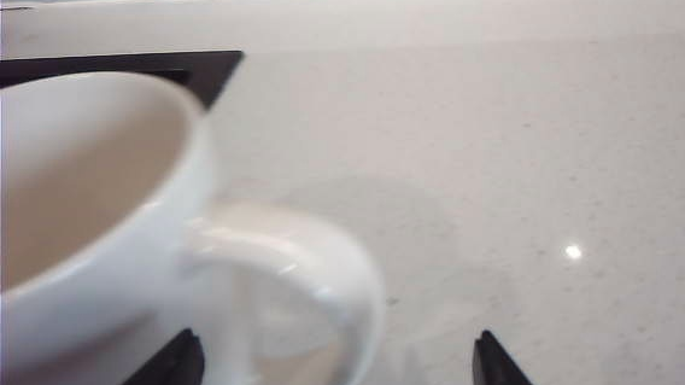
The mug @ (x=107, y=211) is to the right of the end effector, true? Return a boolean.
False

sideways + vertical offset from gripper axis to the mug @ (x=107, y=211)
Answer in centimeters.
7.7 cm left and 2.2 cm down.

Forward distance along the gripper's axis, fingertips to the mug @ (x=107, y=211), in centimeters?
6.4 cm.

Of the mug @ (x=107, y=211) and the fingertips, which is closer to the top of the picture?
The mug @ (x=107, y=211).

